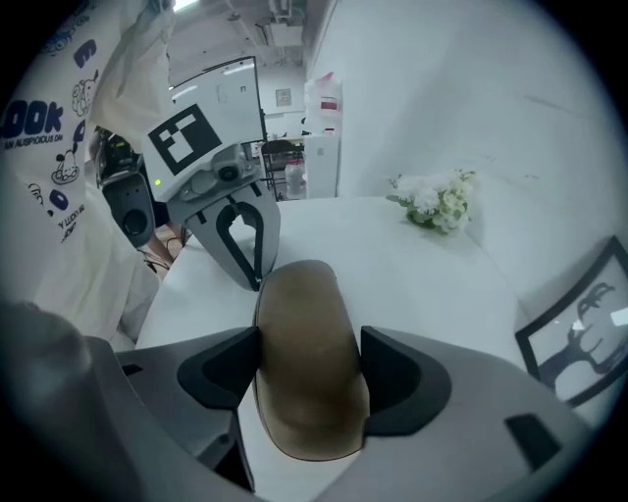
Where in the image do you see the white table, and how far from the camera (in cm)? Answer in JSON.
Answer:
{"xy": [412, 266], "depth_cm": 19.9}

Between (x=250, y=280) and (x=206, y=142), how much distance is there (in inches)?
5.51

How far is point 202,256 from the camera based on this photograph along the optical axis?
0.765ft

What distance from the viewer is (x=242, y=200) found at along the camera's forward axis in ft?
0.461

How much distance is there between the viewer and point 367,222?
10.98 inches

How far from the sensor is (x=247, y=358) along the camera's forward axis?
69 millimetres

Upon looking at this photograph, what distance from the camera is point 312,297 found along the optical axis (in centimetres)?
10.1

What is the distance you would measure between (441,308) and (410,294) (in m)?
0.047

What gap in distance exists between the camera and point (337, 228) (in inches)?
10.52

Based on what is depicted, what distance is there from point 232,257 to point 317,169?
4.970 feet

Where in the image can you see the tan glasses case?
(299, 295)

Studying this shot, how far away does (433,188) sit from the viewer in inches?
7.84

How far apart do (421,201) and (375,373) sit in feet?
0.846

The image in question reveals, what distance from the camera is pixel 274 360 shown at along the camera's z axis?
0.246 ft

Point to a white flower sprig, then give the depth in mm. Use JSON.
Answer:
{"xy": [437, 207], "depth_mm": 198}

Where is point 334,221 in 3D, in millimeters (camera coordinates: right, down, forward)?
(43, -62, 285)

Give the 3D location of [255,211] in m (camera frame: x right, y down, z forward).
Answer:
(-0.061, -0.044, 0.150)

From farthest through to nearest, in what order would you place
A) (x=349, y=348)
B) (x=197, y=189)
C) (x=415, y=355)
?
(x=197, y=189), (x=349, y=348), (x=415, y=355)

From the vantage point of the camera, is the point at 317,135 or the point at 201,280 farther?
the point at 317,135

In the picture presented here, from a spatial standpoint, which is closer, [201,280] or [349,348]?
[349,348]
